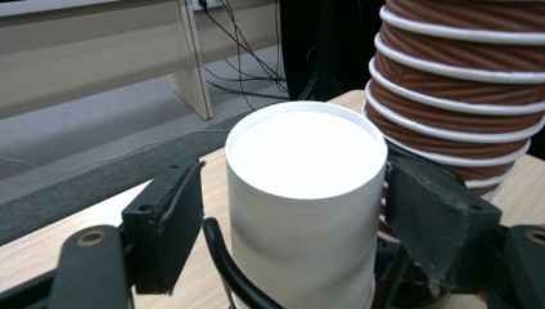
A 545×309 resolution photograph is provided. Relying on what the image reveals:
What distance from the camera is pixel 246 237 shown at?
3.51 inches

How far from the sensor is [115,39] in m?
1.178

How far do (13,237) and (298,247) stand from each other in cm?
140.5

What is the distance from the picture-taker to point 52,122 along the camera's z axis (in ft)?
5.405

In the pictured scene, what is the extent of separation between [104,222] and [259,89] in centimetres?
164.9

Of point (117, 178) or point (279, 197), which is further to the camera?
point (117, 178)

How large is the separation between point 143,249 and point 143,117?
180.1 cm

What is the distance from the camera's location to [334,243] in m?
0.082

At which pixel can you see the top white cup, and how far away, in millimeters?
(305, 193), 75 millimeters

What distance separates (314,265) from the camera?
0.276 ft

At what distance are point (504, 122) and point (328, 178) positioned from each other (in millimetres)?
98

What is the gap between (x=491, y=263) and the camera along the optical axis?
0.064 metres

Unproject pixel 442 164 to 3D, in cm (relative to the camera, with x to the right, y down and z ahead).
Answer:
(8.4, 0.5, 13.6)

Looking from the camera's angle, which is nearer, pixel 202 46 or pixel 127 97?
pixel 202 46

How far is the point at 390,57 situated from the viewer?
0.134m

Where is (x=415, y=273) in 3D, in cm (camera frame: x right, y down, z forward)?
(9.0, 7.5, 17.4)

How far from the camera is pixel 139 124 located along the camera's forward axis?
1.630m
